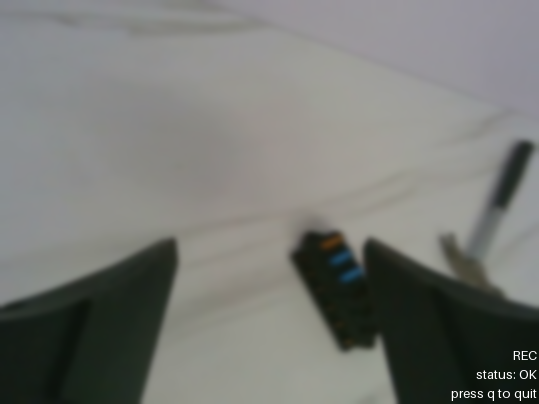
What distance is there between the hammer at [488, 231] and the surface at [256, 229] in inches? Between the hammer at [488, 231] and the surface at [256, 229], the distance is 10 inches.
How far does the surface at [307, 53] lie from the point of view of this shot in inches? From the lens, the surface at [307, 53] is about 15 inches away.
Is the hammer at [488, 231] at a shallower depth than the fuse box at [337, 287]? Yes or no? No
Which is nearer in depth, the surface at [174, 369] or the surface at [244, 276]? Of the two, the surface at [174, 369] and the surface at [244, 276], the one nearest the camera is the surface at [174, 369].
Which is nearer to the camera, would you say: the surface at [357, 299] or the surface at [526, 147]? Measured from the camera, the closer of the surface at [357, 299] and the surface at [526, 147] is the surface at [357, 299].
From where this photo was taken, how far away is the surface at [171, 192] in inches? The image puts the surface at [171, 192] at a depth of 11 inches.
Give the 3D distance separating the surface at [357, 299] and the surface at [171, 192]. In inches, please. The segment joining the surface at [357, 299] and the surface at [171, 192] has a length of 7 inches.
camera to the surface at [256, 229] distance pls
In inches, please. From where the picture was taken, the surface at [256, 229] is about 12 inches away.
